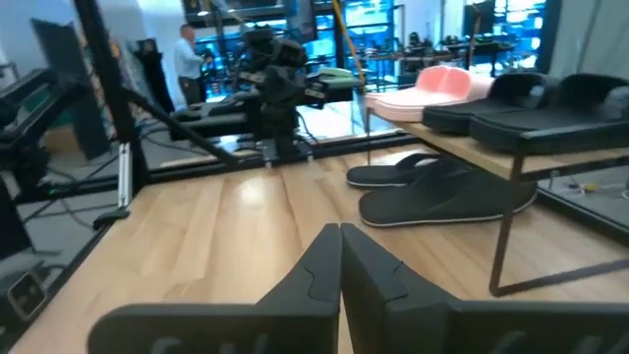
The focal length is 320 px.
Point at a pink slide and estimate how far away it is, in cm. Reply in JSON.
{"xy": [462, 87], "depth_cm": 51.4}
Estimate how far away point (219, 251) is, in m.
0.478
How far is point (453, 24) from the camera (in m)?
4.035
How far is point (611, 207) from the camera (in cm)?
44.0
